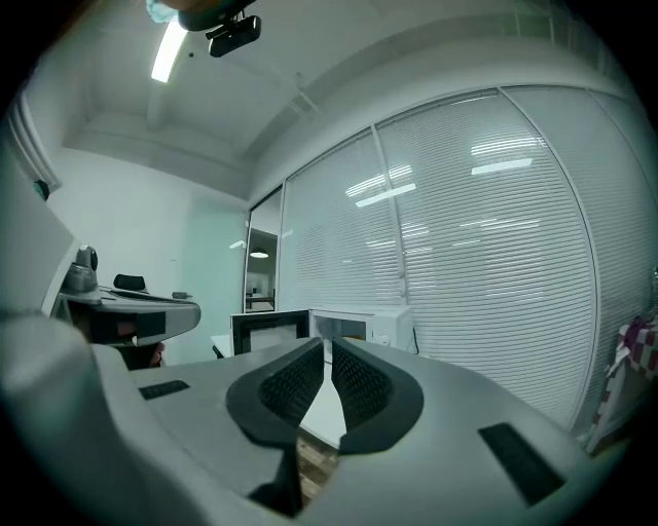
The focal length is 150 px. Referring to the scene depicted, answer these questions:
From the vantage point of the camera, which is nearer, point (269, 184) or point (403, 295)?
point (403, 295)

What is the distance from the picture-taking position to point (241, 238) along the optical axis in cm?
223.2

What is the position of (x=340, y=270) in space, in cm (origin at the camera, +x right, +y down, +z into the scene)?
(8.5, 6.2, 105.6)

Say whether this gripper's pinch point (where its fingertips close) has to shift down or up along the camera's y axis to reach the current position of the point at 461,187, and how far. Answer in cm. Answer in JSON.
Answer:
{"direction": "up", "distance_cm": 44.1}

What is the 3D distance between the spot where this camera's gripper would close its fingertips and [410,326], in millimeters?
695

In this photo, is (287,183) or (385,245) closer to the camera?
(385,245)

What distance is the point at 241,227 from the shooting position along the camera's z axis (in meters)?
2.256

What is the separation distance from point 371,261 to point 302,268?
24.53 inches

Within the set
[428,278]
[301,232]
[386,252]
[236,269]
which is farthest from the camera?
[236,269]

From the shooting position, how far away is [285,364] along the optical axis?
0.215 feet

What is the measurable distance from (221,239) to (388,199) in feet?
7.304

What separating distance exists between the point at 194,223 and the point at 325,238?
1.924 meters

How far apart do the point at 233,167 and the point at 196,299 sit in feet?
7.411

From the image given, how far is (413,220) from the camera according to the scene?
0.766 meters

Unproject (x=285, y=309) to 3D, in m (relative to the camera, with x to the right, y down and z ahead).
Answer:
(-0.403, 0.450, 1.380)

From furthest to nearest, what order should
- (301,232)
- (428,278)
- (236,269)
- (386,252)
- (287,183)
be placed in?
(236,269), (287,183), (301,232), (386,252), (428,278)

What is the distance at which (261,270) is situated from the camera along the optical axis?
7.955 feet

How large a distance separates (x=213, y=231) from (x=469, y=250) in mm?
2696

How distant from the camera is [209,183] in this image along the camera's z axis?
1907 millimetres

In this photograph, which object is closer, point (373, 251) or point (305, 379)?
point (305, 379)

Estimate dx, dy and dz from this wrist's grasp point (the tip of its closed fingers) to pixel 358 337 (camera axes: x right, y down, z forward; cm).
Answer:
(16.5, 34.9, 65.5)

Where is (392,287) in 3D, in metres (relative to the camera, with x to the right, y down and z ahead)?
(0.352, 0.141, 0.811)

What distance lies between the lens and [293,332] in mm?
674

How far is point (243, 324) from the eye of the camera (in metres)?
0.508

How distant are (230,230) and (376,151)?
2198mm

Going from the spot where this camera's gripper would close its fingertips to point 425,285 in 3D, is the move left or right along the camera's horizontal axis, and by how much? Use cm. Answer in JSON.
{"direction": "right", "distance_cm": 48.3}

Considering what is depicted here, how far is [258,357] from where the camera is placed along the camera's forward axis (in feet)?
0.231
